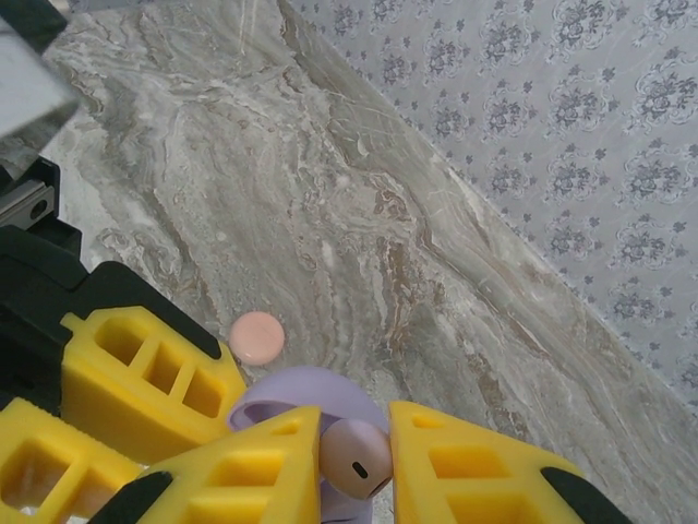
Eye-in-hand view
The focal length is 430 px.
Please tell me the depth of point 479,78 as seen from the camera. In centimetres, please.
54.7 centimetres.
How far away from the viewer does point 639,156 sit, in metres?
0.463 metres.
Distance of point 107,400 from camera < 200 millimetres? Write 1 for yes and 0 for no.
1
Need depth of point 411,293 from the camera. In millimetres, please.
484 millimetres.
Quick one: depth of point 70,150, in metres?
0.432 metres.
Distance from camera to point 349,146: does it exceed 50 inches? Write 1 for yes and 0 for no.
0
